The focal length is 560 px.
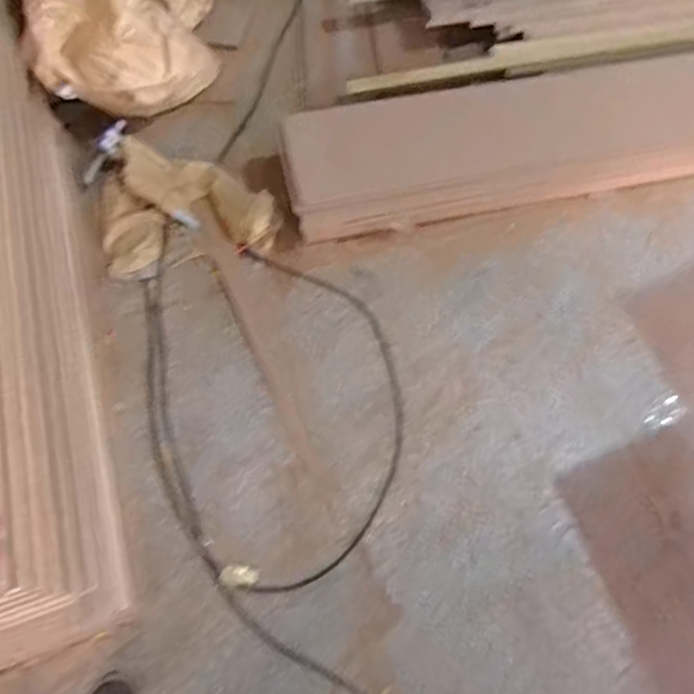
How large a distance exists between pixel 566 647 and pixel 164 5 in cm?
182.7

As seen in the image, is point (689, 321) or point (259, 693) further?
point (689, 321)

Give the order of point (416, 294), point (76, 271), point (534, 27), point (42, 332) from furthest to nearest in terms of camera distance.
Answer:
point (534, 27) → point (416, 294) → point (76, 271) → point (42, 332)

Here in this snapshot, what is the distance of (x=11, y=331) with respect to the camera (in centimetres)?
84.1

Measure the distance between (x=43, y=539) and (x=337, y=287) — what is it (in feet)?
2.69

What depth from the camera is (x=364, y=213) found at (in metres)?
1.37

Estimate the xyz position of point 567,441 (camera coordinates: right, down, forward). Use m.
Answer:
(0.508, 0.212, 1.292)

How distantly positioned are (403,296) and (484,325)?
0.716ft

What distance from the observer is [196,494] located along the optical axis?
1.23m

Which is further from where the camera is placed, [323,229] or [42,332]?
[323,229]

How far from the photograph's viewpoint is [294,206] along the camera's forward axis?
1.26m

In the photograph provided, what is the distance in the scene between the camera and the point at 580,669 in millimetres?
1167

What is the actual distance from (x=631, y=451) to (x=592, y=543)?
0.23m

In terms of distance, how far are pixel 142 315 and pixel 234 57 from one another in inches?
32.10

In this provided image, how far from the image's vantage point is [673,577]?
1.22 metres

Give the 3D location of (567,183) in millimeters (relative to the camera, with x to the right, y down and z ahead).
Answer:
(612, -456, 1493)

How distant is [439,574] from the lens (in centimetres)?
122.7

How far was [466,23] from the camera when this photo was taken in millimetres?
1558

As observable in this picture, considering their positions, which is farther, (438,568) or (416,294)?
(416,294)

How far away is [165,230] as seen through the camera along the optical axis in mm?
1418

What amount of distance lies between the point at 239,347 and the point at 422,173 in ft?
2.01

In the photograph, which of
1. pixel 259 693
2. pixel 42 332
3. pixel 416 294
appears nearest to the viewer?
pixel 42 332

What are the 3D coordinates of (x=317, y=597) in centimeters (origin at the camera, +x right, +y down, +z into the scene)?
(-5.6, 50.1, 120.0)
